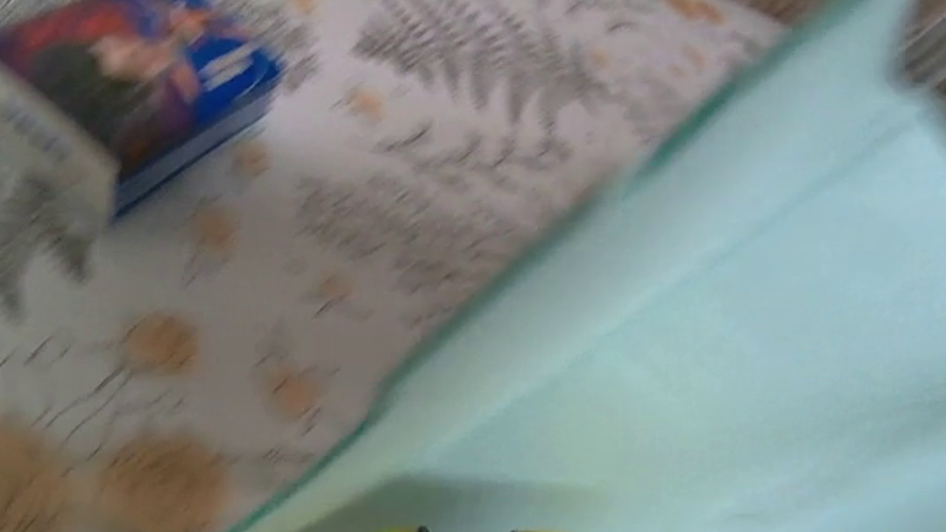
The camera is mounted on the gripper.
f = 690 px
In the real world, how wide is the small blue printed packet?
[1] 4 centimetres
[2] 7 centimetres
2
